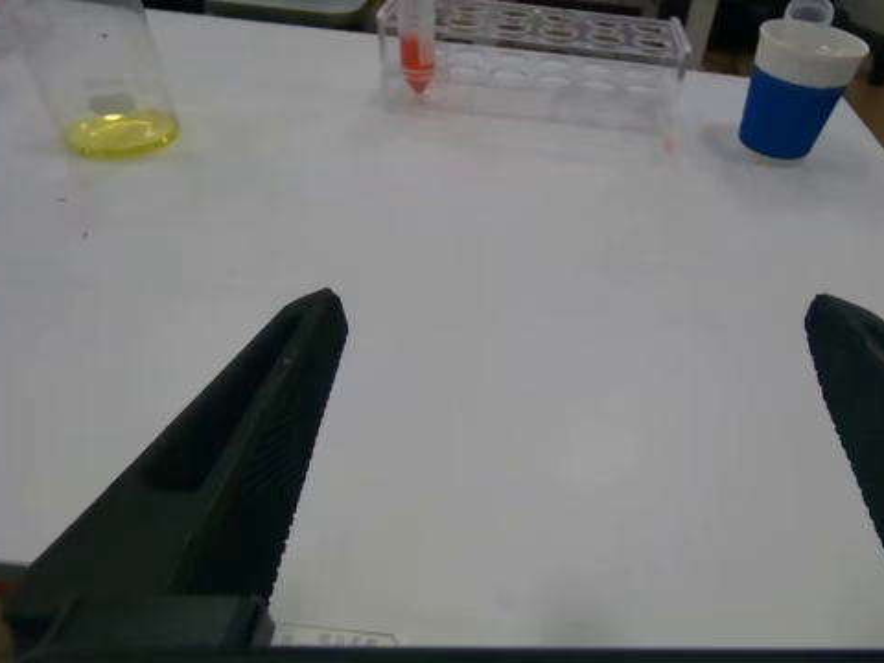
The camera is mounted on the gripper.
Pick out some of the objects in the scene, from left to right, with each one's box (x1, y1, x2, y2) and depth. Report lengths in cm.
glass beaker: [15, 0, 180, 158]; 37.0 cm
clear plastic tube rack: [378, 0, 691, 133]; 50.9 cm
test tube: [398, 0, 436, 96]; 46.2 cm
blue and white cup: [739, 18, 869, 160]; 42.6 cm

